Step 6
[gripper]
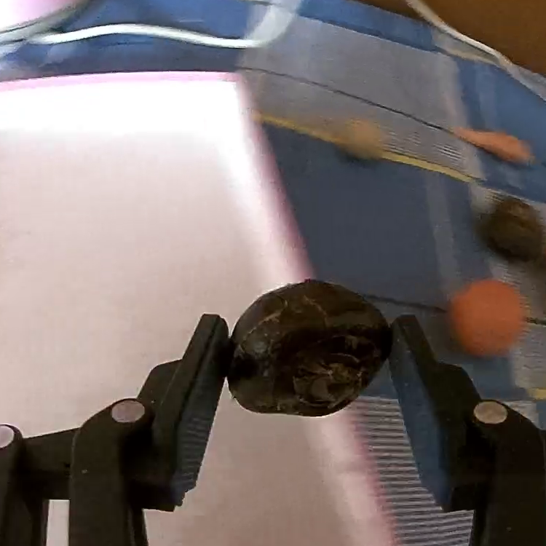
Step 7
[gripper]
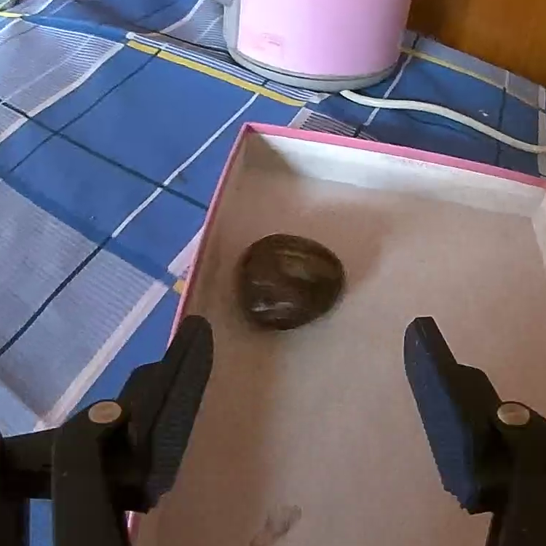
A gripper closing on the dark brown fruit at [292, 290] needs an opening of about 4.5 cm.
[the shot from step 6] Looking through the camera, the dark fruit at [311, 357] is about 9.7 cm away.
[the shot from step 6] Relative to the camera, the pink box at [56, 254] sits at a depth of 17.6 cm.
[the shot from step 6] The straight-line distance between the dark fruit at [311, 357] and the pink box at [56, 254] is 13.8 cm.
